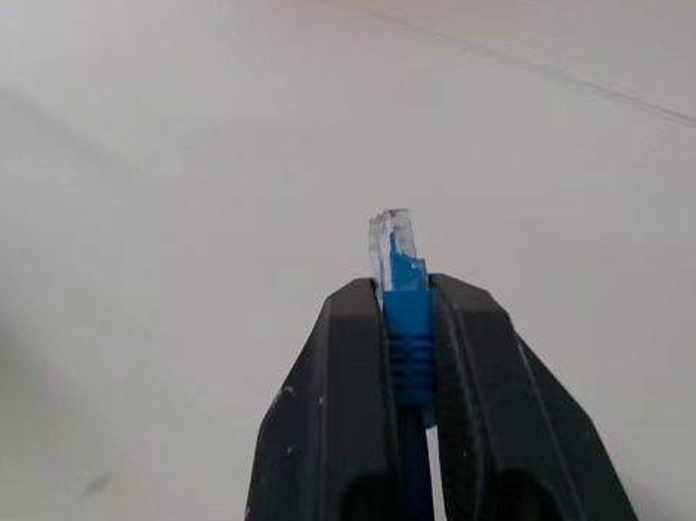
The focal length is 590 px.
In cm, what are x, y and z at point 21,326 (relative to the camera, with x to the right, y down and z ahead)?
(-11.0, 2.2, 19.5)

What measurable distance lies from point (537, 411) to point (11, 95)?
0.318 m

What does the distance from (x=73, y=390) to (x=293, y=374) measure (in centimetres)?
13.2

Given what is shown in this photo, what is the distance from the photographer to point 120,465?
15.8cm

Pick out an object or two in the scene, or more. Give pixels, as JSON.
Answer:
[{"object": "blue Ethernet cable", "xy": [407, 276]}]

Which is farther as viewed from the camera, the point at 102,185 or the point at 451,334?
the point at 102,185

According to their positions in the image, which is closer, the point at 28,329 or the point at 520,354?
the point at 520,354

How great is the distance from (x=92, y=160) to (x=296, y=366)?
21.2 centimetres

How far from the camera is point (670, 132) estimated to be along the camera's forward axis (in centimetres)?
21.9

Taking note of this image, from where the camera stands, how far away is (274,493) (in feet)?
0.198

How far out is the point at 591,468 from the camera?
6.1cm

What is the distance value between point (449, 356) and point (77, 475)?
0.129 m

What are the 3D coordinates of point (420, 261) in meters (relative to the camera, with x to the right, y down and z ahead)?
(0.011, 0.000, 0.092)

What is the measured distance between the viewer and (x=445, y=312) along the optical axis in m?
0.079

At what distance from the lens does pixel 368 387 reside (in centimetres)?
6.7

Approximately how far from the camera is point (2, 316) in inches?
7.85

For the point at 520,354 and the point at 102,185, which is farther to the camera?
the point at 102,185

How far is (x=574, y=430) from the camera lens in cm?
6.4
